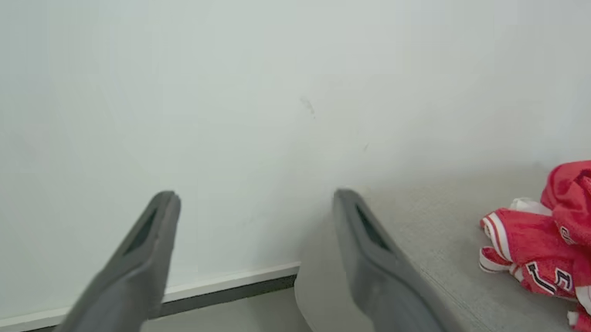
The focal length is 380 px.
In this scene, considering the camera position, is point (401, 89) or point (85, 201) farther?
point (401, 89)

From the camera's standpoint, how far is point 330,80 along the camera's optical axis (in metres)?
0.655

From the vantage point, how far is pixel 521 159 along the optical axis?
1122mm

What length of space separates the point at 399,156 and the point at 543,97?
0.469 meters

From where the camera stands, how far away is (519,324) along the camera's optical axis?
435 mm

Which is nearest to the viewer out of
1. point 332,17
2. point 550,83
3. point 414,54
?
point 332,17

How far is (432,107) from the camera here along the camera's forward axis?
2.707ft

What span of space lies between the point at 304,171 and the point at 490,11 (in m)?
0.475

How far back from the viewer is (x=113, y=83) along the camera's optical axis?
470 millimetres

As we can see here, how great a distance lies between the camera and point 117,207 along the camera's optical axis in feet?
1.816

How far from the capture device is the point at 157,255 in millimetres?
83

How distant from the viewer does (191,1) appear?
477mm

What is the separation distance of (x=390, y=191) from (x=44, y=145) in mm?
525

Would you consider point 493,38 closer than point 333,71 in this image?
No

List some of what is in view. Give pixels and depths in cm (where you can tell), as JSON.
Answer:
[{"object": "clothing", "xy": [579, 262], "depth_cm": 42.4}, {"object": "seat", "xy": [449, 293]}]

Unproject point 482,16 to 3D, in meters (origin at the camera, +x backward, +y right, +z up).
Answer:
(-0.767, 0.357, 0.288)

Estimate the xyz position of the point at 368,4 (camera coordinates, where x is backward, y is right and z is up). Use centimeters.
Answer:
(-62.1, 11.5, 25.9)

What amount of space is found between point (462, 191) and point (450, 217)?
0.095 metres
